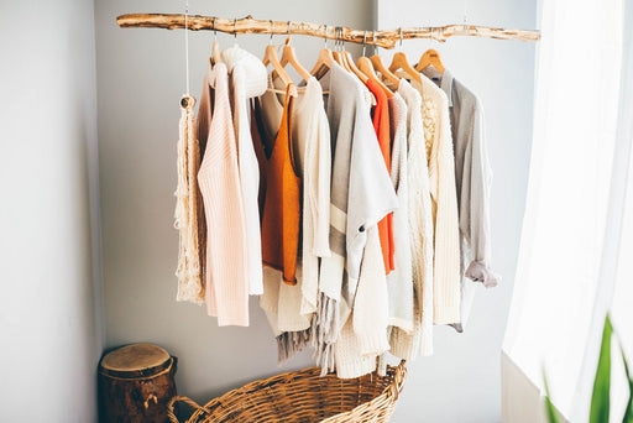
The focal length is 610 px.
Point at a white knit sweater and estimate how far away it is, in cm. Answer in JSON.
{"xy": [418, 231], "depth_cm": 157.9}
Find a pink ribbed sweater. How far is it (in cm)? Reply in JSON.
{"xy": [223, 207], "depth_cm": 140.9}
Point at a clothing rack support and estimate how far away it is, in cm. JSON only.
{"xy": [317, 29], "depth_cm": 163.3}
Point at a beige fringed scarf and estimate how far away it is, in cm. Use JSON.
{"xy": [189, 209], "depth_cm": 145.9}
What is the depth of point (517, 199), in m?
2.12
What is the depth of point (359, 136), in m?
1.45
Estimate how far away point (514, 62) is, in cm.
206.8
